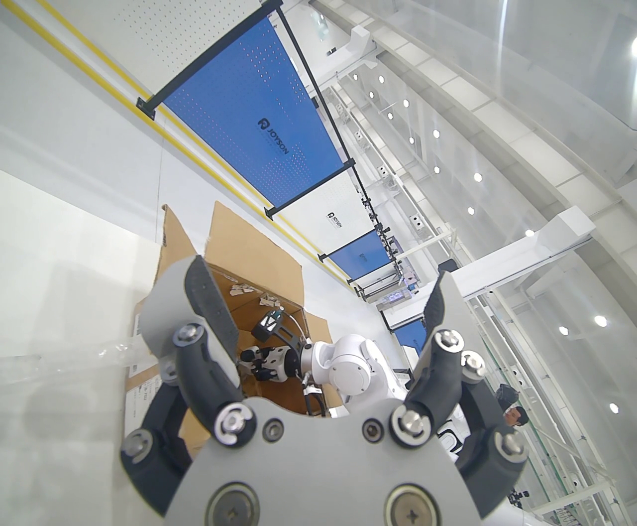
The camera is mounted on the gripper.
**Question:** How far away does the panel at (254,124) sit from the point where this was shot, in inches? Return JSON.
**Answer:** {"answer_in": 76.9}

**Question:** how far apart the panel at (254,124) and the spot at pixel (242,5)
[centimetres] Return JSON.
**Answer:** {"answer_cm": 75.4}

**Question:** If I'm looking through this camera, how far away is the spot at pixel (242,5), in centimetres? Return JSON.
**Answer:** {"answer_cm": 132.3}

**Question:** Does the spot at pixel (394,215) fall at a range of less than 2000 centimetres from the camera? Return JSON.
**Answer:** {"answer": true}

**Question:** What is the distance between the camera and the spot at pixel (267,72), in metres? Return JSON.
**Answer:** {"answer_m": 1.678}

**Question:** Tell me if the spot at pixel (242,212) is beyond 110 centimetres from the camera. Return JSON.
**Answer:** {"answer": true}

